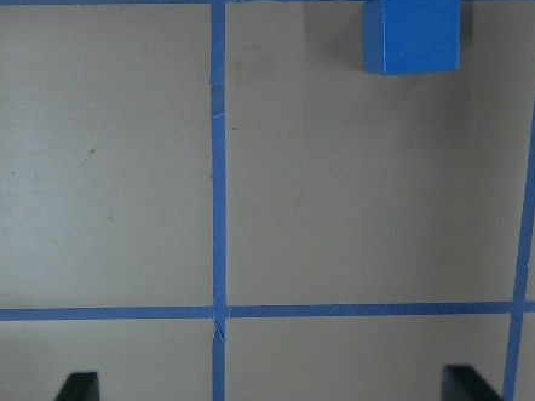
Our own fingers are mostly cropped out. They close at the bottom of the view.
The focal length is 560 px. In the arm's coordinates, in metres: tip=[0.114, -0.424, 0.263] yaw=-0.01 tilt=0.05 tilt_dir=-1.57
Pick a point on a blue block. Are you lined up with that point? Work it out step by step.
Blue block: at (412, 30)
Where the gripper would land: (242, 202)
Gap right in the image ~ 0.108 m
Gap up in the image ~ 0.121 m
Image right, in the arm's axes = (cos(yaw), sin(yaw)) = (cos(-0.01), sin(-0.01)) = (1.000, -0.010)
Image up, in the arm's axes = (-sin(yaw), cos(yaw)) = (0.010, 1.000)
Move = gap right * image right + gap up * image up = 0.108 * (1.000, -0.010) + 0.121 * (0.010, 1.000) = (0.109, 0.120) m
Goal = tip + move = (0.114, -0.424) + (0.109, 0.120) = (0.223, -0.304) m
Distance to move = sqrt(0.109**2 + 0.120**2) = 0.162 m
Lined up (within 0.02 m)? 0.162 >= 0.02, so no
